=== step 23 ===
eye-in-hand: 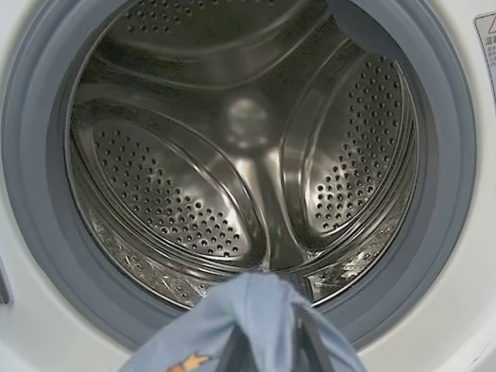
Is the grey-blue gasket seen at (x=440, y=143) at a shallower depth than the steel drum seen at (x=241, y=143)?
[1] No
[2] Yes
2
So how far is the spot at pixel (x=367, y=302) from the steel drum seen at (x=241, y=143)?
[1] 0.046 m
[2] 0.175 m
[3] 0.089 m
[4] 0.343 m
4
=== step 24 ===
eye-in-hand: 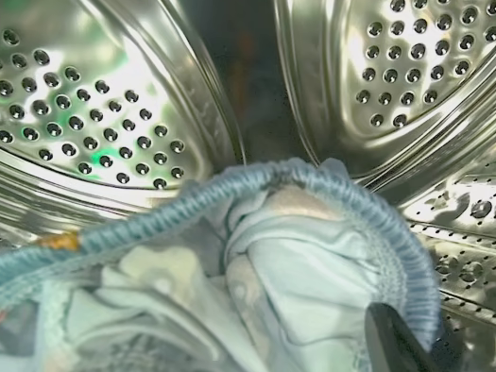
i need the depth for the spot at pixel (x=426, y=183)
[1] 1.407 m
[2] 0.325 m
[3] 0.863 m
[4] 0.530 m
2
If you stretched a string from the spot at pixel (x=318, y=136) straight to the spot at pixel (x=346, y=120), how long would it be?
0.022 m
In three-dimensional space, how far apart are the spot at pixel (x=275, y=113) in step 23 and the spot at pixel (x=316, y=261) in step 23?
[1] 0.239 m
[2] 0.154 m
1
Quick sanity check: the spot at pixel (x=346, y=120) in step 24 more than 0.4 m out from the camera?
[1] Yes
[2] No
2
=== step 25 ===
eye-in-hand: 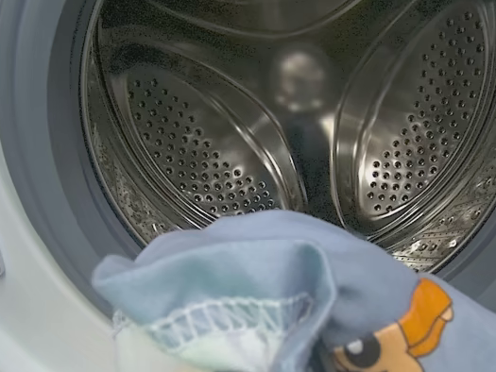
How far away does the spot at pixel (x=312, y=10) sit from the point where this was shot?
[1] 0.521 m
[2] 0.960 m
1
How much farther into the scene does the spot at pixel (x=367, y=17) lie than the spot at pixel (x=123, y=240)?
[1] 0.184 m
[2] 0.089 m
1
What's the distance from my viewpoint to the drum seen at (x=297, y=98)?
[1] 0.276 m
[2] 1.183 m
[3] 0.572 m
3
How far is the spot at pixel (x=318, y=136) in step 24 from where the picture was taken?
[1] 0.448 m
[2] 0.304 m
2
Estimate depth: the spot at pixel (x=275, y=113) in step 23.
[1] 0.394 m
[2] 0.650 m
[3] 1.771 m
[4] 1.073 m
2
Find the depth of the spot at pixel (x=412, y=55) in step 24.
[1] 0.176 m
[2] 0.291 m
2
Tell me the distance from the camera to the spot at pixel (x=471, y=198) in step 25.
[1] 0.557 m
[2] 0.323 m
1
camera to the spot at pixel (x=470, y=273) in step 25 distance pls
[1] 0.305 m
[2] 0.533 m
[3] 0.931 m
1
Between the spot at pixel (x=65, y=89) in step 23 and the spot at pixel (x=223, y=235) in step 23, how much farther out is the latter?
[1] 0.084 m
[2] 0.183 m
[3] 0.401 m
3
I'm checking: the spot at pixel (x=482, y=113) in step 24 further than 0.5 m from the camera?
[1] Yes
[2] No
2
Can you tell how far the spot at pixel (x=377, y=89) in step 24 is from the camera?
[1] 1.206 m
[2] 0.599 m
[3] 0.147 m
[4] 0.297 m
4
